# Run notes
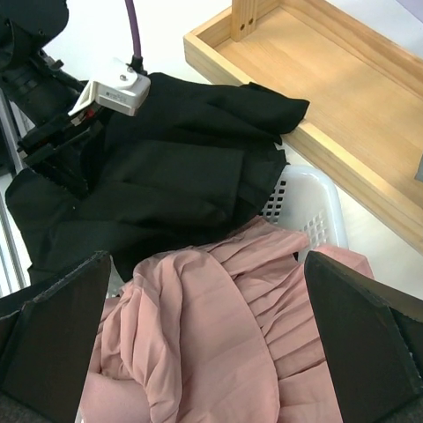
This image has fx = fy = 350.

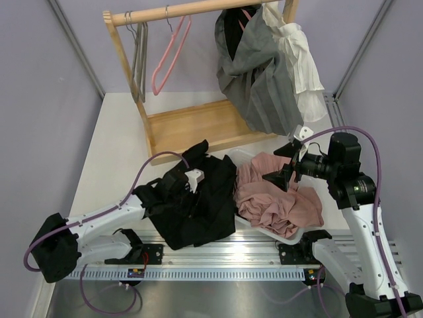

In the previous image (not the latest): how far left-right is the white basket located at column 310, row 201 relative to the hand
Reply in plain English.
Just about 11.5 cm to the right.
